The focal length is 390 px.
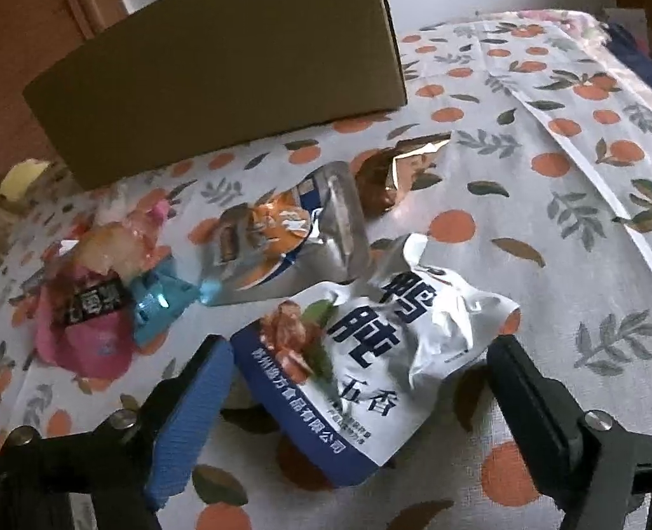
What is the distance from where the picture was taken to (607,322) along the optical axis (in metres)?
0.11

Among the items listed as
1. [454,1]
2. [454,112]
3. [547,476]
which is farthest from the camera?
[454,1]

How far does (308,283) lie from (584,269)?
113 mm

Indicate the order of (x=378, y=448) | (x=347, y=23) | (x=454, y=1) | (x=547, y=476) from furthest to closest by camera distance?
(x=454, y=1) > (x=347, y=23) > (x=378, y=448) > (x=547, y=476)

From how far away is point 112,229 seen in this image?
0.20 meters

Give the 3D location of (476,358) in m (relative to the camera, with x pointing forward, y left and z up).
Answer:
(0.120, -0.049, -0.032)

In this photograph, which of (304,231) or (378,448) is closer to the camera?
(378,448)

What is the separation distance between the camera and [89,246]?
0.594ft

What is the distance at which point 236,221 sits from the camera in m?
0.20

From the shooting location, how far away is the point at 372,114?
0.821 feet

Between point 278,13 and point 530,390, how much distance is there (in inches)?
8.95

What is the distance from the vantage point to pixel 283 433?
0.412 ft

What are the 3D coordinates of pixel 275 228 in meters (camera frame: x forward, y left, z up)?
(0.175, 0.023, 0.016)

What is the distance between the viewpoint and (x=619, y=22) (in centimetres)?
112.2

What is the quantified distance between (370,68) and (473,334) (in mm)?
183

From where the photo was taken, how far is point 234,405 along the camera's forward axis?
0.453ft

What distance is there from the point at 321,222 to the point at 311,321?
6.4 cm

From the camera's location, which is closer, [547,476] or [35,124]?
[547,476]

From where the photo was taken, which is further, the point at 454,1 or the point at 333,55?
the point at 454,1

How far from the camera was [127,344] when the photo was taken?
170 mm

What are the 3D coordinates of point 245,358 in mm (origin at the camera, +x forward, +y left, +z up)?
(121, 26, -30)

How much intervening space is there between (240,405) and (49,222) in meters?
0.32

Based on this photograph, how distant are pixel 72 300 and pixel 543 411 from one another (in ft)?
0.67
